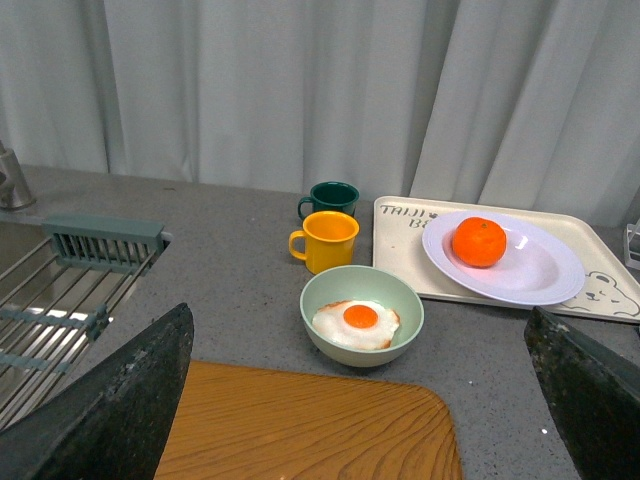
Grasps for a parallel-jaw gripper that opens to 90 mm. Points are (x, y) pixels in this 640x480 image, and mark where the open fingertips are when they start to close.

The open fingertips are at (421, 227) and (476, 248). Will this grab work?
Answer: No

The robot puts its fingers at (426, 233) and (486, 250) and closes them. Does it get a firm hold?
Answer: No

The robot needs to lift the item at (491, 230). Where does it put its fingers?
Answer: [[450, 234], [508, 255]]

